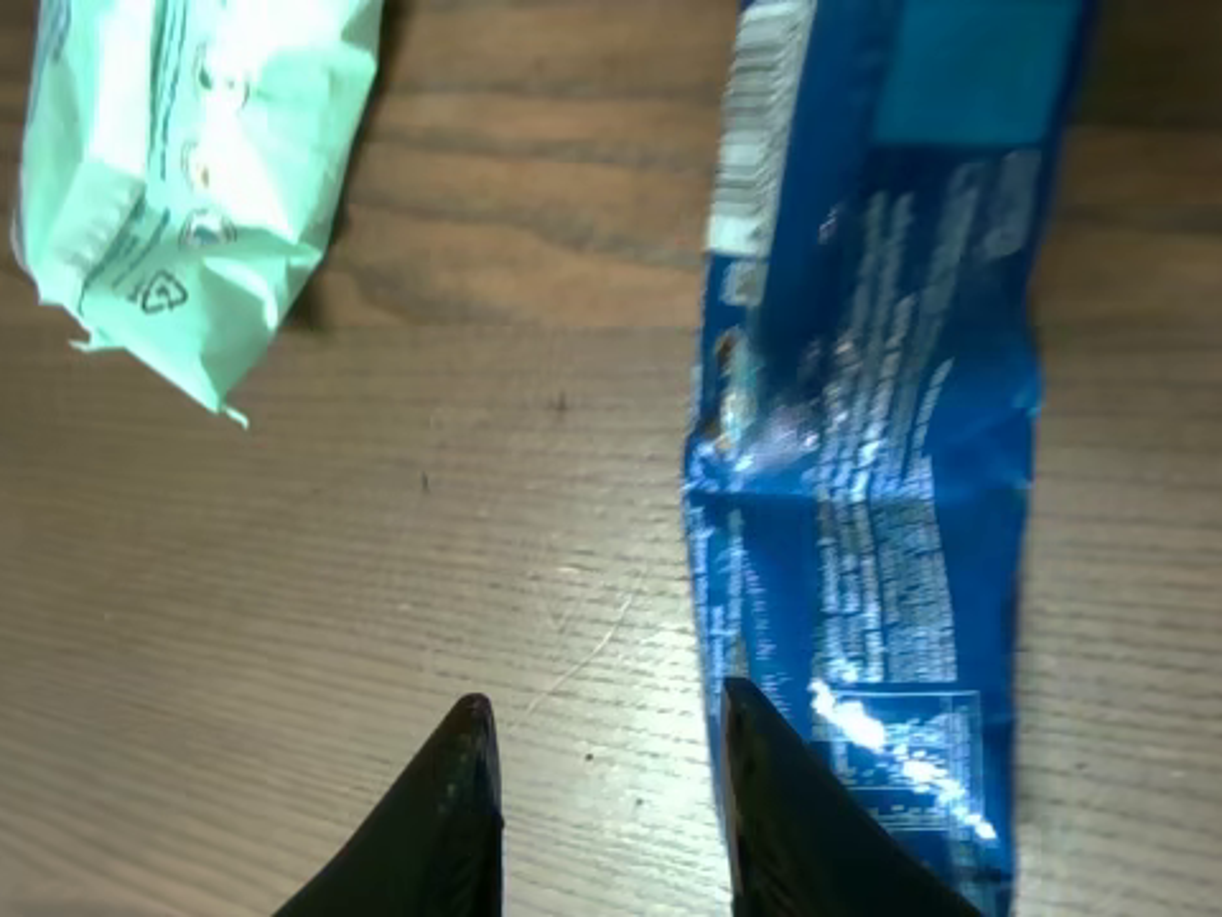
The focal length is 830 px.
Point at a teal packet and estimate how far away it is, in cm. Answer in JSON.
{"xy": [199, 98], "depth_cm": 15.1}
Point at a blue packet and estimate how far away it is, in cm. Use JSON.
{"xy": [894, 98], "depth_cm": 11.2}
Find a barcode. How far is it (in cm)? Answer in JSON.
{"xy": [772, 42], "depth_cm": 11.5}
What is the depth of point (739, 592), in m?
0.139
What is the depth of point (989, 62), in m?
0.110
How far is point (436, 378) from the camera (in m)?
0.182
